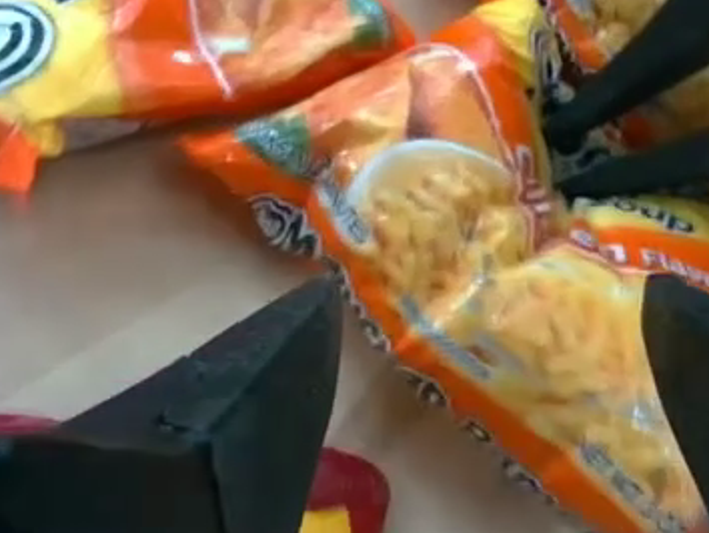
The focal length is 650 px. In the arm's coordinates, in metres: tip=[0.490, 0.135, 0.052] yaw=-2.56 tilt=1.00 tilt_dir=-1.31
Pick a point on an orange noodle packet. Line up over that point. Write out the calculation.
Orange noodle packet: at (471, 255)
Spot straight below the gripper: (419, 356)
Error right in the image ≈ 0.007 m
Error up in the image ≈ 0.019 m
Image right, in the arm's axes = (cos(yaw), sin(yaw)) = (cos(-2.56), sin(-2.56)) = (-0.836, -0.549)
Image up, in the arm's axes = (-sin(yaw), cos(yaw)) = (0.549, -0.836)
Move = error right × image right + error up × image up = 0.007 × (-0.836, -0.549) + 0.019 × (0.549, -0.836) = (0.005, -0.020) m
Goal = tip + move = (0.490, 0.135) + (0.005, -0.020) = (0.495, 0.115) m
Distance to move = √(0.005² + (-0.020)²) = 0.021 m
Lined up before moving (within 0.02 m)? 0.021 ≥ 0.02, so no
